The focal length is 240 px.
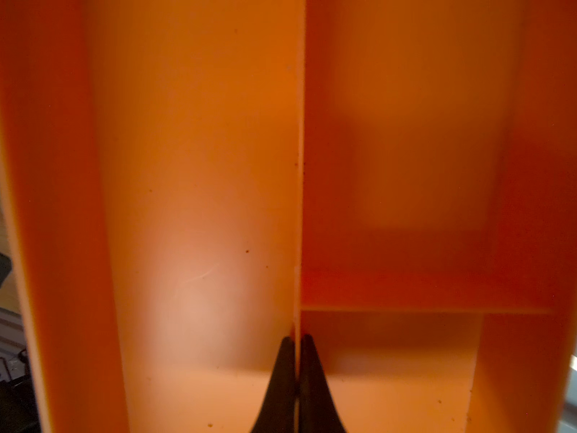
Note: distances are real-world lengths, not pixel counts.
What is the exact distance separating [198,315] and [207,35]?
100 millimetres

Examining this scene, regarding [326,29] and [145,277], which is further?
[145,277]

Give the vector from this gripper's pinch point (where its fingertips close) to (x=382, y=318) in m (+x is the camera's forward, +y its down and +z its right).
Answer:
(0.007, -0.008, 0.036)

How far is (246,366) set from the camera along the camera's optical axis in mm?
111

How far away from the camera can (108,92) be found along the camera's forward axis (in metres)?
0.087

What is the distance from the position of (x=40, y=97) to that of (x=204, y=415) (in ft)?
0.430

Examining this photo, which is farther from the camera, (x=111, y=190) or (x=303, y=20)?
(x=111, y=190)

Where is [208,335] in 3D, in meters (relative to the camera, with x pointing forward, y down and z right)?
(0.108, 0.048, -0.034)

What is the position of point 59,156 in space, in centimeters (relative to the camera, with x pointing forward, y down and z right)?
(8.0, -1.8, -7.3)

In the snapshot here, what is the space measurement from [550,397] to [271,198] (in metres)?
0.119

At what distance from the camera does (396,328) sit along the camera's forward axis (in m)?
0.104

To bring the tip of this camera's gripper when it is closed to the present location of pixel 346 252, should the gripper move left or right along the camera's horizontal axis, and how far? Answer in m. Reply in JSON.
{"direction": "right", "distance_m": 0.019}

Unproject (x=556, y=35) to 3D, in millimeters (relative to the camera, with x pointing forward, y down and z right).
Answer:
(72, -54, 86)

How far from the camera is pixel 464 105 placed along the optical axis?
8.4 centimetres

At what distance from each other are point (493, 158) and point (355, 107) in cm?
5.5

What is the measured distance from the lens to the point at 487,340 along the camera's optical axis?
0.101 meters

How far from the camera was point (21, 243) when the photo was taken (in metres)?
0.074

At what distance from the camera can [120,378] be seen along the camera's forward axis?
0.110m

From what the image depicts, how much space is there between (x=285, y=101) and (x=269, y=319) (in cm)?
8.2

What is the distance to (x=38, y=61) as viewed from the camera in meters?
0.073

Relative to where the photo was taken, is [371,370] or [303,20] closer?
[303,20]

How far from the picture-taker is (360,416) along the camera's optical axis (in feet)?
0.370

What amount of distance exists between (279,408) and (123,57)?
0.113 metres

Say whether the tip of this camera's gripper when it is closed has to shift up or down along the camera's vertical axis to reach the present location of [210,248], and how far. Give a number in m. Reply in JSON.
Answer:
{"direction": "up", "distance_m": 0.037}

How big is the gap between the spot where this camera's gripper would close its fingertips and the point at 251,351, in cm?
2.5
